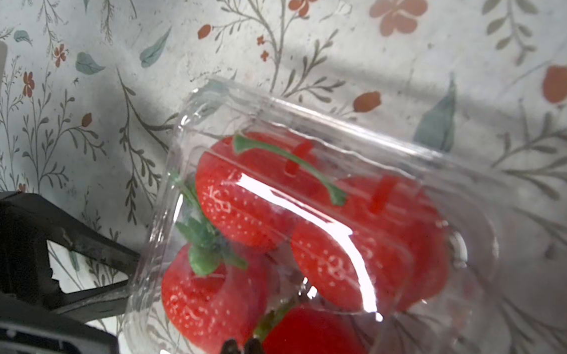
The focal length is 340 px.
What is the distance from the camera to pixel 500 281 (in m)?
0.10

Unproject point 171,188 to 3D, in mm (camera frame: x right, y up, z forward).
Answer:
(-56, -5, 162)

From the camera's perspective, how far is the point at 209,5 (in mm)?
151

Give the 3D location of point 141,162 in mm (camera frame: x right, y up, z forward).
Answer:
(-77, 7, 173)

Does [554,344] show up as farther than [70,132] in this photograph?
No

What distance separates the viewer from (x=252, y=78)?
0.465ft

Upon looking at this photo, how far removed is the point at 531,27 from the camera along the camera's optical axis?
101 mm

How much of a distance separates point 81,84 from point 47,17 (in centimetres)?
6.6

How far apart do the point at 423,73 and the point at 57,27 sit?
230 mm

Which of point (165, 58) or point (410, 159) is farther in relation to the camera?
point (165, 58)

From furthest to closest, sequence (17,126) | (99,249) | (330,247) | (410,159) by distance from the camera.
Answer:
1. (17,126)
2. (99,249)
3. (410,159)
4. (330,247)

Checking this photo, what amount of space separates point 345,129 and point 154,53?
109 millimetres

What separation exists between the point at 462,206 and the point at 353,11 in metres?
0.07

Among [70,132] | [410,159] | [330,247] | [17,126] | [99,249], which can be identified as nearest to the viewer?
[330,247]

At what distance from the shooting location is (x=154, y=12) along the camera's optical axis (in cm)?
16.8

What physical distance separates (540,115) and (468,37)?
29 mm

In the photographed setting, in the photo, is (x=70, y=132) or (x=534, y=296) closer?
(x=534, y=296)

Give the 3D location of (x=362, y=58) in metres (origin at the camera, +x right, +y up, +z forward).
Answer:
(0.027, 0.039, 0.121)

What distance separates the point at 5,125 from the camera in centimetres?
24.6

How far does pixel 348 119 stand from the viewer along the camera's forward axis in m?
0.12

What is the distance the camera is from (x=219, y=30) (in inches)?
5.87

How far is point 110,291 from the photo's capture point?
151 millimetres

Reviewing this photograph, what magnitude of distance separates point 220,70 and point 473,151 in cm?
10.2
